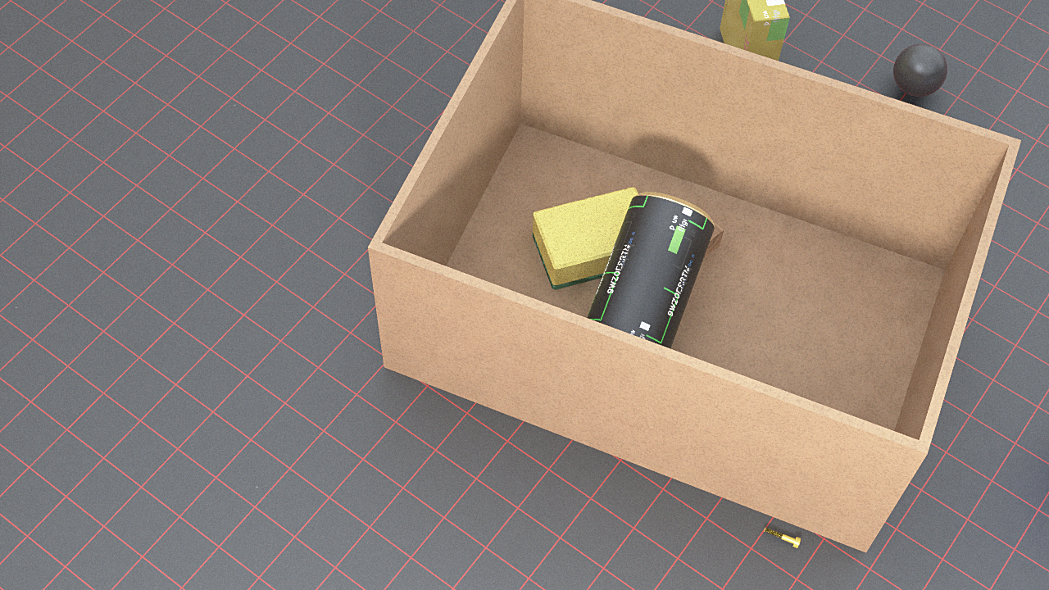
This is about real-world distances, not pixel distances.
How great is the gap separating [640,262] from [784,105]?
0.523 ft

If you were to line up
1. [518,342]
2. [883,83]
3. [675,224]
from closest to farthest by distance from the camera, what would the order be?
[518,342], [675,224], [883,83]

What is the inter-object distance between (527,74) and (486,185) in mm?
96

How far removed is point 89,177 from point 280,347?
9.06 inches

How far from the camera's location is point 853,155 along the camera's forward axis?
109.3 cm

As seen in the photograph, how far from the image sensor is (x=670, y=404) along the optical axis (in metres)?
0.977

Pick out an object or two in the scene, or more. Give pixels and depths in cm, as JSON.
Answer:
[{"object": "ball", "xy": [920, 70], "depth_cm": 121.9}, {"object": "box", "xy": [756, 25], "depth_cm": 118.4}]

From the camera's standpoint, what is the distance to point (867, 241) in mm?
1172

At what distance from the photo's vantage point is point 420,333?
3.412 ft

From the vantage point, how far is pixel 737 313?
1.138m

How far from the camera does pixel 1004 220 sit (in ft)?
3.908

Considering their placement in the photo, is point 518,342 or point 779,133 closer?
point 518,342

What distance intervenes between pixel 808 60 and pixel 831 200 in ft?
0.593

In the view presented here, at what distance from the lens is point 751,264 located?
116.1 centimetres

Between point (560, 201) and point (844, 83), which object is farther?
point (560, 201)

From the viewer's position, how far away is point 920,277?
3.800 ft

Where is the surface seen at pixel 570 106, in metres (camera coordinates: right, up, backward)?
(0.037, 0.152, -1.182)

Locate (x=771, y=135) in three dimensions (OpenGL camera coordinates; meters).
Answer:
(0.188, 0.121, -1.112)
